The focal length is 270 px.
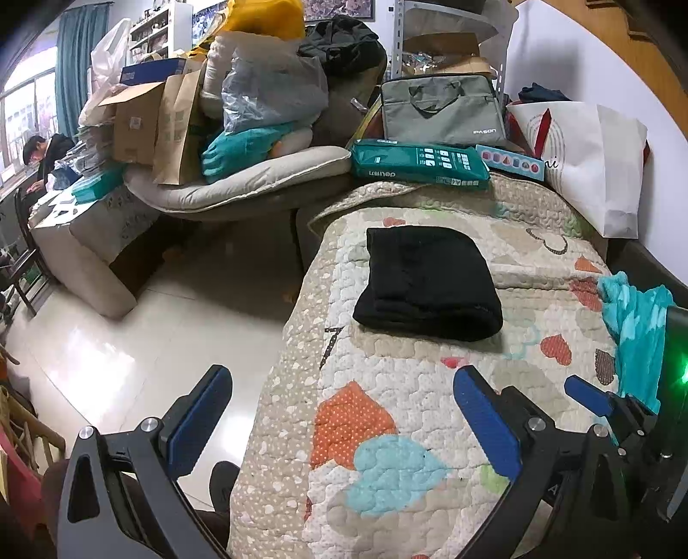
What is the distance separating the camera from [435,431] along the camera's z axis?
0.231 meters

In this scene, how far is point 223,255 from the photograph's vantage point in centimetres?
103.9

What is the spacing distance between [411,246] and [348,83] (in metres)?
0.863

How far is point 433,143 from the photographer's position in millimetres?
663

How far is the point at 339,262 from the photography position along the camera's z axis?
0.435 m

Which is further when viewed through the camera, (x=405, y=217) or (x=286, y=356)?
(x=405, y=217)

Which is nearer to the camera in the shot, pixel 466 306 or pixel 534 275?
pixel 466 306

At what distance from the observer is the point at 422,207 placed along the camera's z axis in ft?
1.888

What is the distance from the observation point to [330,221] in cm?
56.7

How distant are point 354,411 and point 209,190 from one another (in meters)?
0.572

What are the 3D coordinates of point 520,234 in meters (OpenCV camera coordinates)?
(0.385, -0.119, 0.477)

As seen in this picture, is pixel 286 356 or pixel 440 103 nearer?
pixel 286 356

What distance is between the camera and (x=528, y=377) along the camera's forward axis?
0.268 meters

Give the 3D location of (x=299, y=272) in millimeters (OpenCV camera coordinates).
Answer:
(-134, -51, 803)

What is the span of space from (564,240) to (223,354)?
0.950 meters

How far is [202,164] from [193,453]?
720 mm

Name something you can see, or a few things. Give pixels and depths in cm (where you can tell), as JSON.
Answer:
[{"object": "quilted heart-print cover", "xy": [387, 387], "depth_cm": 27.0}, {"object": "person", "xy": [39, 155]}]

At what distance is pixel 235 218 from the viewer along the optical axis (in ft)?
1.948
